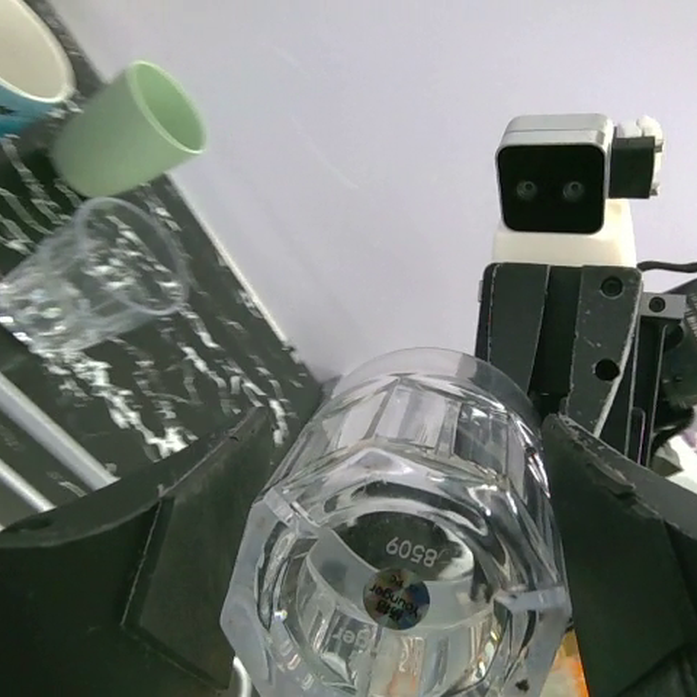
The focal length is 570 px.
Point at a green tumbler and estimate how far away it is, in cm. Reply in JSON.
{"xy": [140, 127], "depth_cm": 42.1}
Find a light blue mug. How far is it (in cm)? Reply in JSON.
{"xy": [10, 64], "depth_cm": 33.6}
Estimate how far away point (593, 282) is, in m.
0.204
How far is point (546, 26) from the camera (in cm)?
57.2
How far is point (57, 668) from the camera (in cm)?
6.2
